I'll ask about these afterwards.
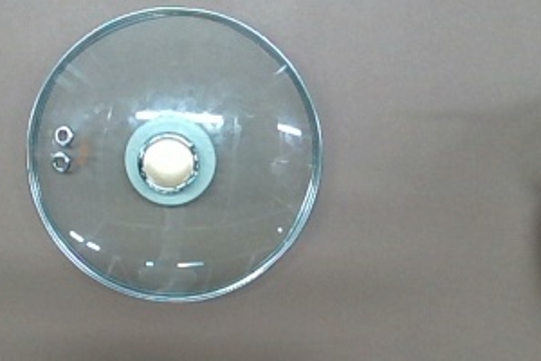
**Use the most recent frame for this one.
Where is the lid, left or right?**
left

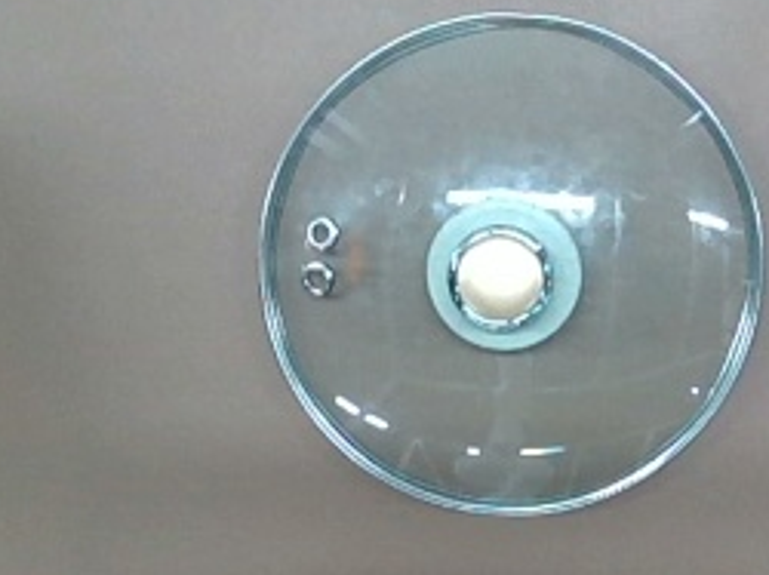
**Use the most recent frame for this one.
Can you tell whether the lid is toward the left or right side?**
right

